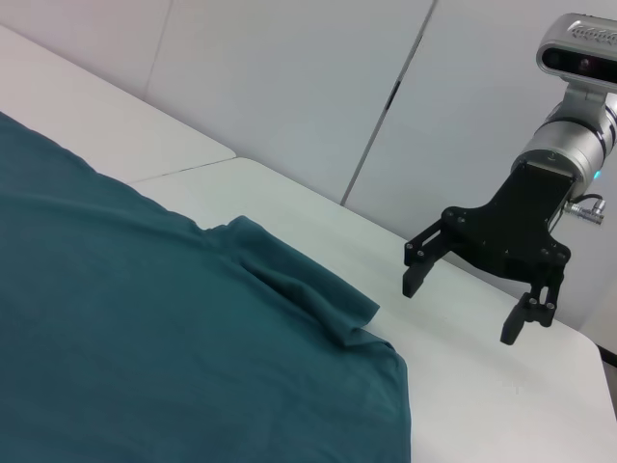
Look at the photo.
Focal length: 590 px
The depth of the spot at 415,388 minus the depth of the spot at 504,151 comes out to -26.6 centimetres.
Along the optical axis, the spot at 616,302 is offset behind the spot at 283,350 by 31.7 centimetres.
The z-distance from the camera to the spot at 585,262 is 79.5 centimetres.
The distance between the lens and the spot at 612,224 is 76.8 centimetres.
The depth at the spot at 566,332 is 79.1 centimetres.
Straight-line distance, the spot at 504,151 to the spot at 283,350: 46.3 centimetres.
